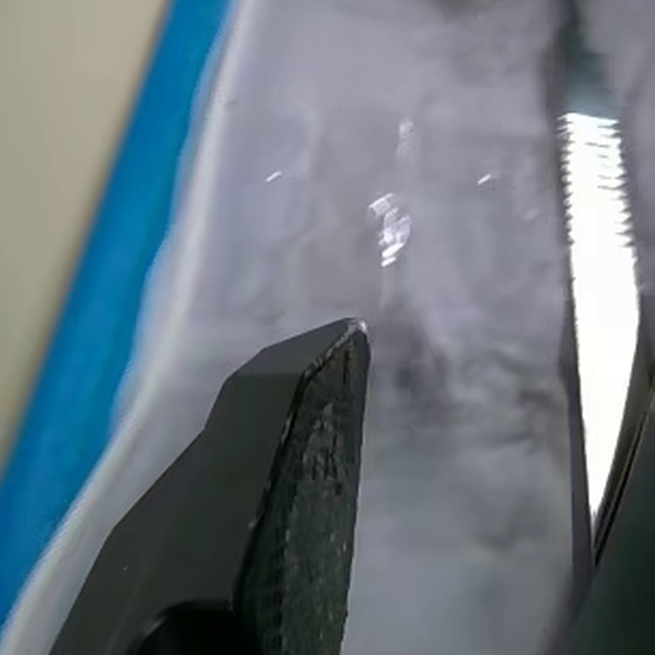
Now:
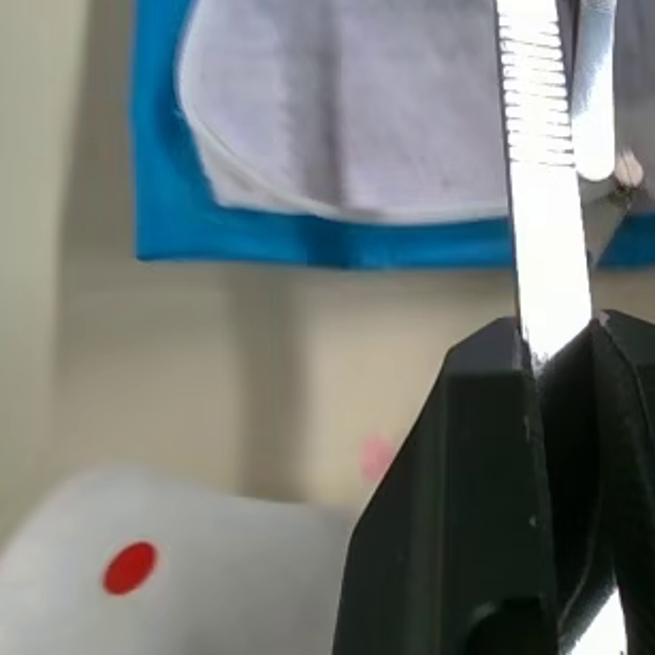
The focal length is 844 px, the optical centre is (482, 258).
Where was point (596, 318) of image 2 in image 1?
on the gripper
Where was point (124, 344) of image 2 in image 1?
out of view
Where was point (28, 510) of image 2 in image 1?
out of view
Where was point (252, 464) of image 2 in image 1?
out of view
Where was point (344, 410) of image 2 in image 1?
out of view
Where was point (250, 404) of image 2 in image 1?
out of view
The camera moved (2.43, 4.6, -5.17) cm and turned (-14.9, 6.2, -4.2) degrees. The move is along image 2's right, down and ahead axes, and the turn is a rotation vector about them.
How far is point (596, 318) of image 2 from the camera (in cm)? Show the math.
Same point in image 1: it moves with the camera, so can't triangulate
Depth ~ 9.2 cm
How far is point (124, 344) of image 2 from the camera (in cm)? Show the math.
Same point in image 1: out of view, so can't triangulate
Depth ~ 14.6 cm
